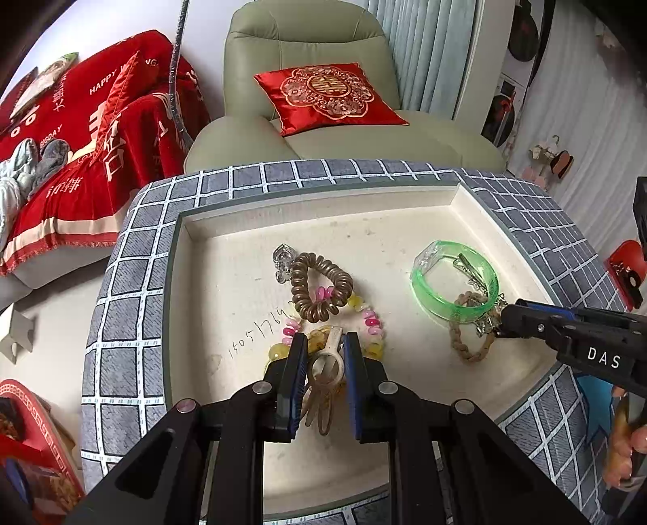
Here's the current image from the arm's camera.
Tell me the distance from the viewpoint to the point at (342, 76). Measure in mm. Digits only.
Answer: 669
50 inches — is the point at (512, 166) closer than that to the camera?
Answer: no
